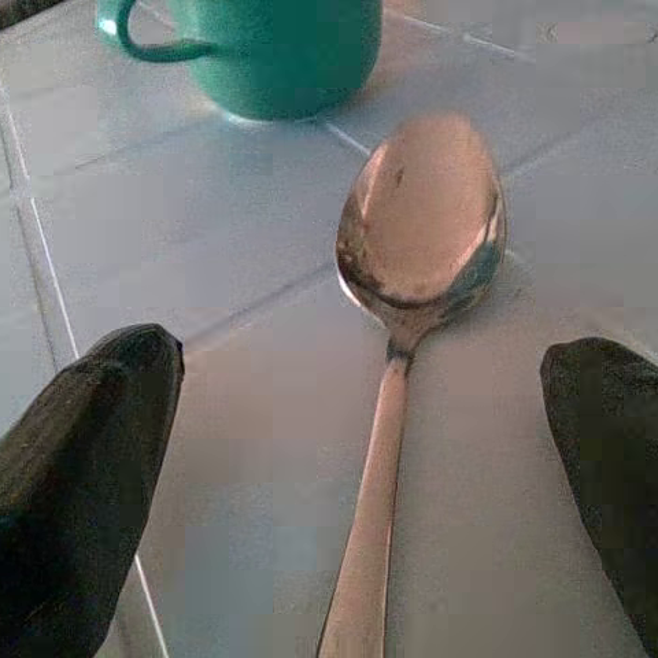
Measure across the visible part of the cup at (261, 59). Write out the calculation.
Physical size ≈ 8.0 cm
Endpoints: (141, 59), (374, 59)
Size in pixels = 374 - 141 = 233 px
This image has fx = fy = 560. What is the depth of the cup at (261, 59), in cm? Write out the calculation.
Distance from the camera = focal length × physical size / size in pixels = 560 × 8.0 / 233 = 19.2 cm
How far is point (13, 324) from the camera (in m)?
0.14
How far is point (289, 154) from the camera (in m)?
0.20
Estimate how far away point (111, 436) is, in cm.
7.0
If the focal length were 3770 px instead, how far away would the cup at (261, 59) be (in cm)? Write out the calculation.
Distance from the camera = focal length × physical size / size in pixels = 3770 × 8.0 / 233 = 129.4 cm
